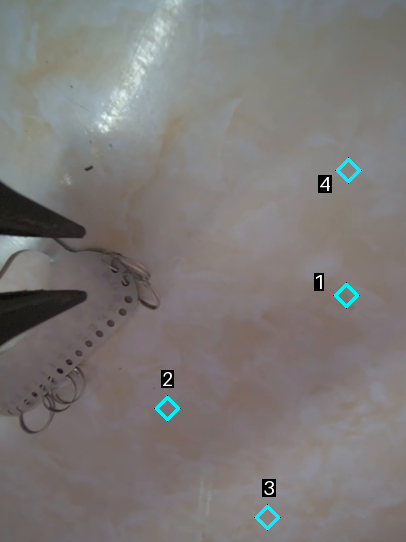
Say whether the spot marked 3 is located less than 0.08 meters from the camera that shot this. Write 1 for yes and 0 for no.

0

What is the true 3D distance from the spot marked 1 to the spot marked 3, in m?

about 0.184 meters

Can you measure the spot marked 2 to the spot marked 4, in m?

about 0.160 meters

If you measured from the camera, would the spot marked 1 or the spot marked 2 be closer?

the spot marked 1

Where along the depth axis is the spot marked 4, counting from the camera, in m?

about 0.090 meters

